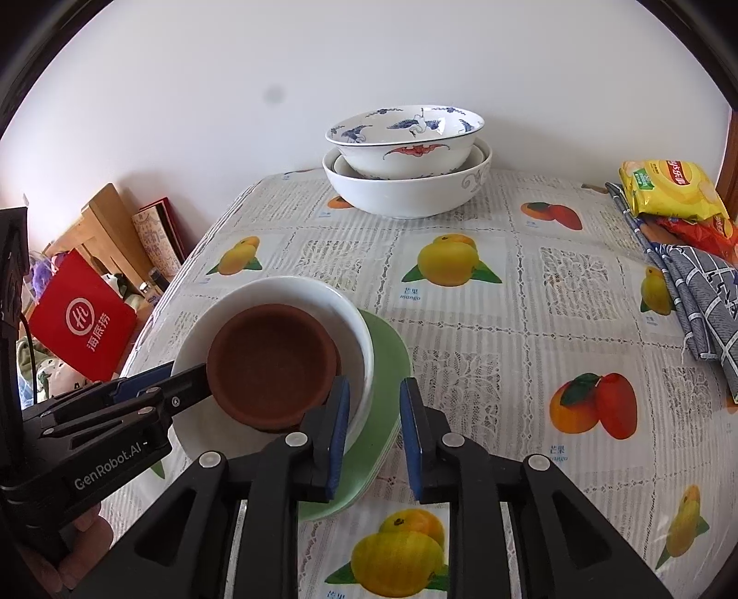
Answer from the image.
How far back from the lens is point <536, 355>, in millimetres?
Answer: Estimated at 188 millimetres.
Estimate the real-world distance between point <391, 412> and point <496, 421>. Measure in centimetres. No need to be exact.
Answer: I'd say 8 centimetres.
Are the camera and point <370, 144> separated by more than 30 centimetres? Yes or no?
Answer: no
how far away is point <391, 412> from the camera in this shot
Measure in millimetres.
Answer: Estimated at 145 millimetres.
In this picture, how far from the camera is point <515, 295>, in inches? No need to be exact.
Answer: I'd estimate 9 inches.
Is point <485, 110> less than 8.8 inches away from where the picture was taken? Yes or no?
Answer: no
